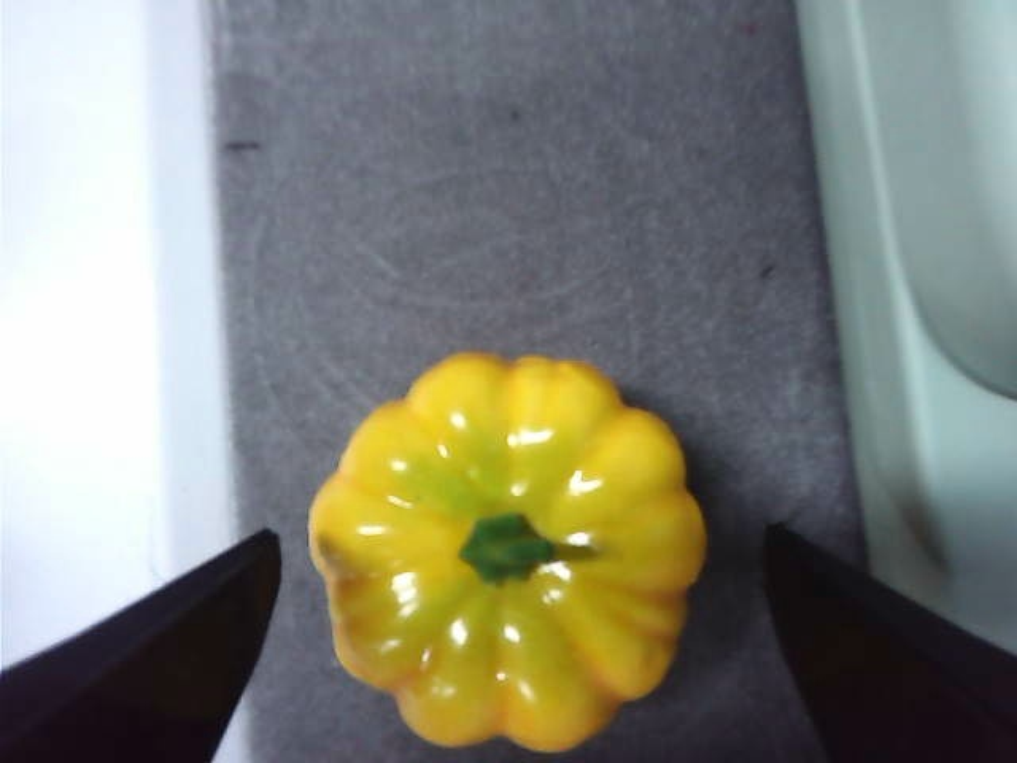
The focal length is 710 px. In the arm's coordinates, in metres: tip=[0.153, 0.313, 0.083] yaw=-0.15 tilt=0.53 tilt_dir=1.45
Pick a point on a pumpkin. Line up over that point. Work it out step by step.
Pumpkin: at (509, 549)
Where the gripper would land: (526, 549)
Error right in the picture ≈ -0.003 m
Error up in the picture ≈ 0.000 m
Picture right, in the arm's axes = (cos(yaw), sin(yaw)) = (cos(-0.15), sin(-0.15)) = (0.989, -0.149)
Picture up, in the arm's axes = (-sin(yaw), cos(yaw)) = (0.149, 0.989)
Move = error right * picture right + error up * picture up = -0.003 * (0.989, -0.149) + 0.000 * (0.149, 0.989) = (-0.003, 0.000) m
New position = tip + move = (0.153, 0.313) + (-0.003, 0.000) = (0.150, 0.313) m
Distance to move = sqrt((-0.003)^2 + 0.000^2) = 0.003 m
Lined up to begin with (within 0.02 m)? 0.003 < 0.02, so yes
